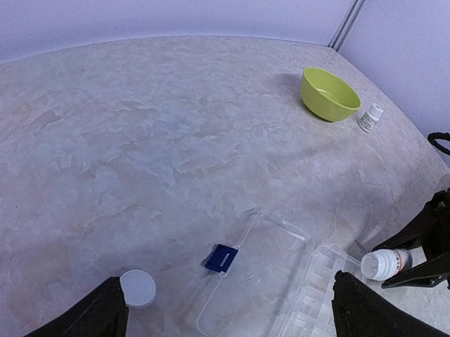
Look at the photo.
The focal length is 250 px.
Suppose the image is cut in two down the middle and only the left piece is saved. Is the loose white cap at pixel (137, 288) in the saved piece?
A) yes
B) no
=> A
Viewing this image upside down (turned, not mirrored), which side of the loose white cap at pixel (137, 288) is the blue latch on, right or left?
A) left
B) right
=> A
